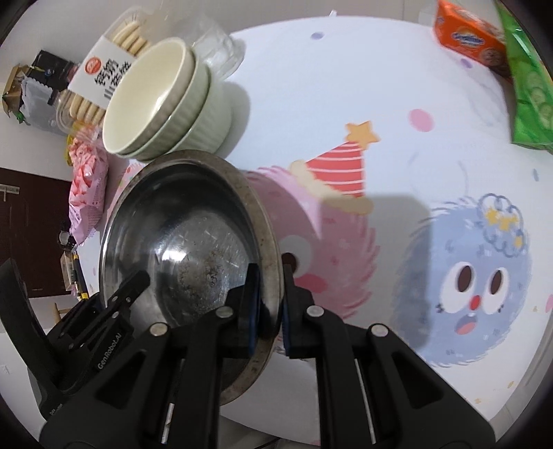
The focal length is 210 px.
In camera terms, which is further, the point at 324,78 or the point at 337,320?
the point at 324,78

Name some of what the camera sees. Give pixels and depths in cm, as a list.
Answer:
- bowl (179, 241): 17.6 cm

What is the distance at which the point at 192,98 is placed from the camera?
131mm

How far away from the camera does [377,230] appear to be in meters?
0.148

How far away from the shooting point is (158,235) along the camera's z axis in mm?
178

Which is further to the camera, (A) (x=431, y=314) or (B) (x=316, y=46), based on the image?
(B) (x=316, y=46)

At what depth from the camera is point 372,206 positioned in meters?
0.151

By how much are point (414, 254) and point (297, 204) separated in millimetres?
105

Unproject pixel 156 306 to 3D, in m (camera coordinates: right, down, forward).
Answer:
(-0.105, 0.084, 0.168)

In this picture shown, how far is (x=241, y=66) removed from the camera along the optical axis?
21.0 centimetres

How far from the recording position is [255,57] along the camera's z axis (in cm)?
20.4

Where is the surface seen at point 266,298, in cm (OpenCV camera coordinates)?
(0.0, 3.7, 9.1)

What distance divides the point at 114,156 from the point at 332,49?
0.371m

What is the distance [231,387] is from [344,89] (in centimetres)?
24.4

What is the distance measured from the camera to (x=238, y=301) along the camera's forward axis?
0.089 m

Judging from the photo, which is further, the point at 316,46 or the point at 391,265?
the point at 316,46

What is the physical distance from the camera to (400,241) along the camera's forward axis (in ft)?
0.460

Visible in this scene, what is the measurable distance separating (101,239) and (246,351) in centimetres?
36.8
